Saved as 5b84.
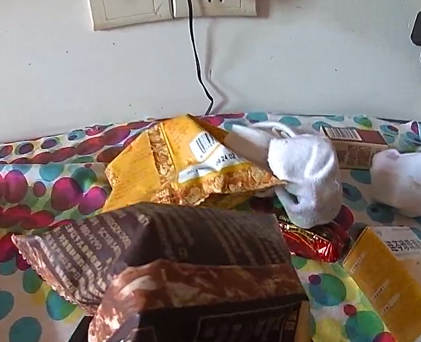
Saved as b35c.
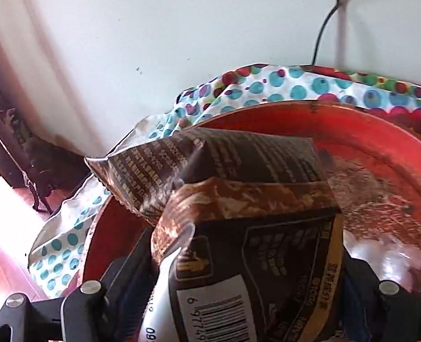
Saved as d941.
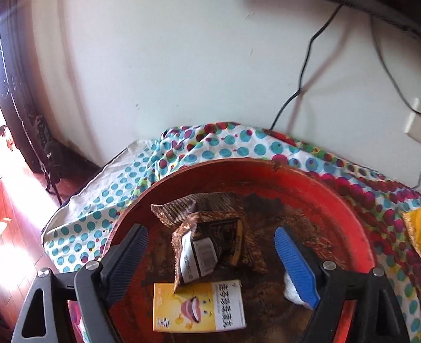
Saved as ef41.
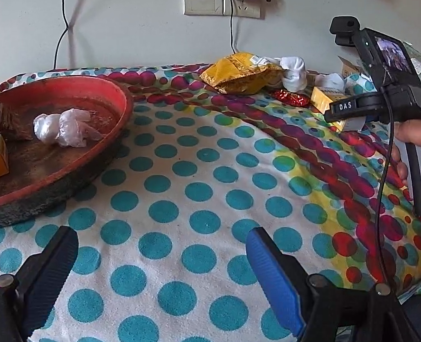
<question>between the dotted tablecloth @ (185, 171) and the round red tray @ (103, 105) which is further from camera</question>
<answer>round red tray</answer>
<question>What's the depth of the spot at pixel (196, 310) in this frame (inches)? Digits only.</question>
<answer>5.6</answer>
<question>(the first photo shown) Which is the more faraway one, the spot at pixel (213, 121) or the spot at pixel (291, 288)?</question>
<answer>spot at pixel (213, 121)</answer>
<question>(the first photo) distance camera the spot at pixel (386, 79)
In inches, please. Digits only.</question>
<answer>14.1</answer>
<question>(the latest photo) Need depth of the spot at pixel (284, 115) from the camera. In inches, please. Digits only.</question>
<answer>14.0</answer>
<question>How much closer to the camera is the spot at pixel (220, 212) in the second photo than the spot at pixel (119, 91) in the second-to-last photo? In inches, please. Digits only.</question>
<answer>20.3</answer>
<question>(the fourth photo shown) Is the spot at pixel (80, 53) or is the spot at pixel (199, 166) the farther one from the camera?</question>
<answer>spot at pixel (80, 53)</answer>
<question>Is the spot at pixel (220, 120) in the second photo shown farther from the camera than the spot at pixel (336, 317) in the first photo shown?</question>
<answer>yes</answer>
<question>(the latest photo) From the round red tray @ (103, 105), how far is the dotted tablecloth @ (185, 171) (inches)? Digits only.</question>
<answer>7.8</answer>
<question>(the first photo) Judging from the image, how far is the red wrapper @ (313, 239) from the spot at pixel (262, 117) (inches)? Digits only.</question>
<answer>7.9</answer>
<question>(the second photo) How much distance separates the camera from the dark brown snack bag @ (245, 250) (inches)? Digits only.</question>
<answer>3.0</answer>
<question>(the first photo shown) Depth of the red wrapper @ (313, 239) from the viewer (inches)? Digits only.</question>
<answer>7.6</answer>
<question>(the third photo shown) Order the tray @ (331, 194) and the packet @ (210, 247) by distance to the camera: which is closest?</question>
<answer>packet</answer>
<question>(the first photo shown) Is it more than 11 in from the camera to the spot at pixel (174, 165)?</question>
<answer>no</answer>
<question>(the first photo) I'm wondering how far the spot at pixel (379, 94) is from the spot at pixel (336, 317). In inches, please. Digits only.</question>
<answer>12.4</answer>
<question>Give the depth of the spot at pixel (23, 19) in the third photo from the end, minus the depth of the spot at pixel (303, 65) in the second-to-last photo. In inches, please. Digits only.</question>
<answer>22.1</answer>
